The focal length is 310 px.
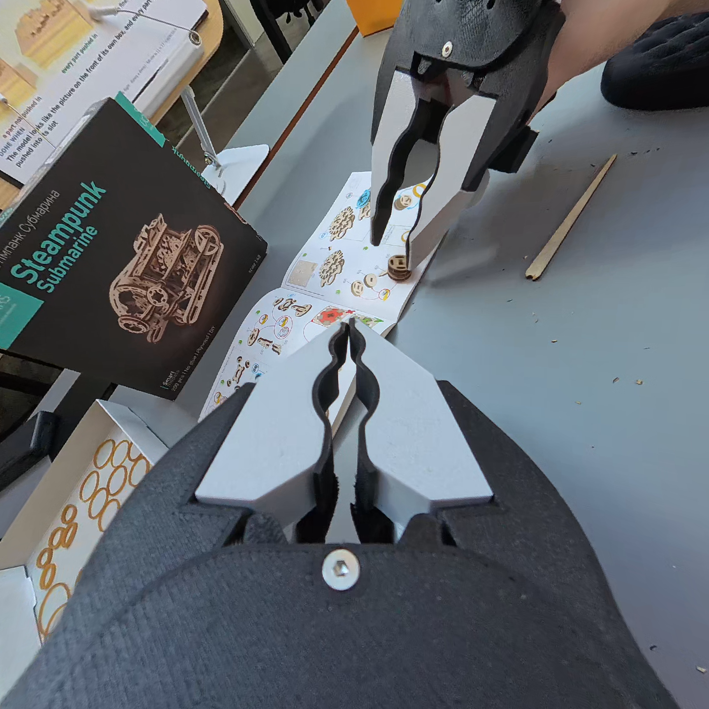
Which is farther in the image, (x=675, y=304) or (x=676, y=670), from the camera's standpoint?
(x=675, y=304)

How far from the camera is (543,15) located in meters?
0.13

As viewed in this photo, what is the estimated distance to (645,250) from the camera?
0.18 metres

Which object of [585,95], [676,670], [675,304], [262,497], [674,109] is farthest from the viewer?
[585,95]

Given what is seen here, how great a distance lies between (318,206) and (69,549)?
1.393 feet

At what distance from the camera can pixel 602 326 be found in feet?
0.57

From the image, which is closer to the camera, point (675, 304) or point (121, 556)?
point (121, 556)

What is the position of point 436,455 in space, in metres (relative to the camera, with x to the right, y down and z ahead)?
(0.019, 0.023, 0.074)

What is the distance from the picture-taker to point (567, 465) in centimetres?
15.7

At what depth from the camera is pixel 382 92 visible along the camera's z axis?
7.54 inches

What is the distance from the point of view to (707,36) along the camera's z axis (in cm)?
19.5

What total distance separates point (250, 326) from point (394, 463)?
0.25 m

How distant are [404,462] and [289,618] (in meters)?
0.04

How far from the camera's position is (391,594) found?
0.05 metres

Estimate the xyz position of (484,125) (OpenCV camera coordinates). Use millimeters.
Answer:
(65, -116, 158)

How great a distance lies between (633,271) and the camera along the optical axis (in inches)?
7.06

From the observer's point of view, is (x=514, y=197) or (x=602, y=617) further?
(x=514, y=197)

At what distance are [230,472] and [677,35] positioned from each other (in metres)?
0.36

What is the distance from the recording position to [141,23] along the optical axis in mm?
324

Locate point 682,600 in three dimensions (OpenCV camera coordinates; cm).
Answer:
(12.7, 9.5, 12.5)

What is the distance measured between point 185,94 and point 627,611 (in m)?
0.60

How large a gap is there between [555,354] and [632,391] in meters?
0.04

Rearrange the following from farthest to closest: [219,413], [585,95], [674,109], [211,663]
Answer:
[585,95] > [674,109] > [219,413] > [211,663]
